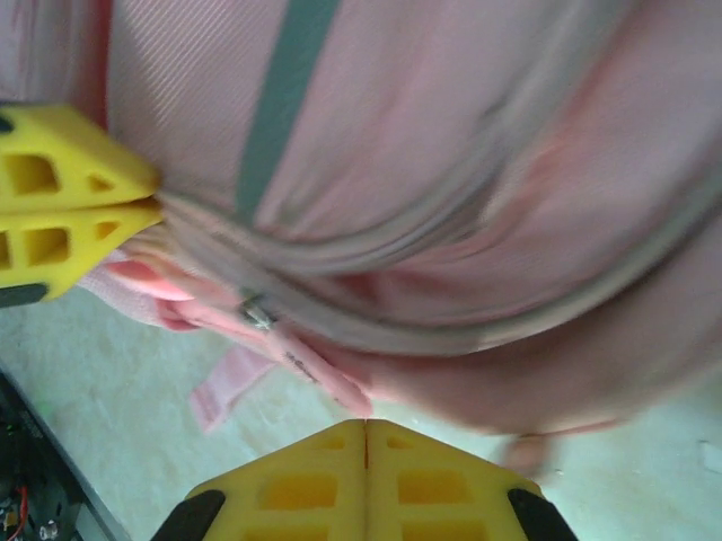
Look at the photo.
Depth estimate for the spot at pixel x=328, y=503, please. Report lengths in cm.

7.2 cm from the camera.

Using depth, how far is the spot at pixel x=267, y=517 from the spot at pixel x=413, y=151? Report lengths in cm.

They're about 8.6 cm apart.

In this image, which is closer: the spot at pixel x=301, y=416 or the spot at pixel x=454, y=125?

The spot at pixel x=454, y=125 is in front.

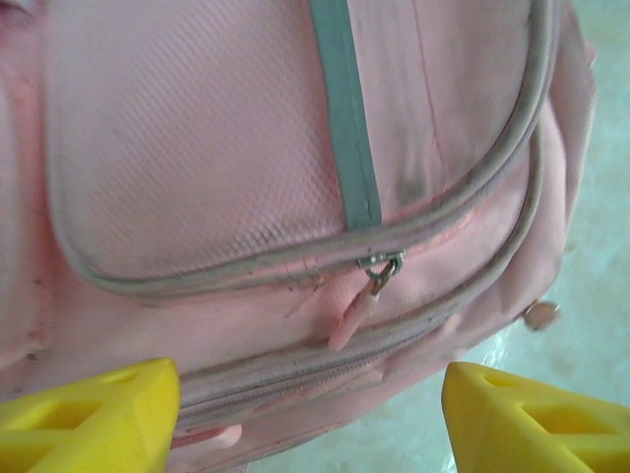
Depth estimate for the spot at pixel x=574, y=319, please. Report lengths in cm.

21.4 cm from the camera.

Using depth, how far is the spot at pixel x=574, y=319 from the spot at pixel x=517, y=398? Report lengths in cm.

They're about 18.0 cm apart.

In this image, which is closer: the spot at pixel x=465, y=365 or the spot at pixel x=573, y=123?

The spot at pixel x=465, y=365 is in front.

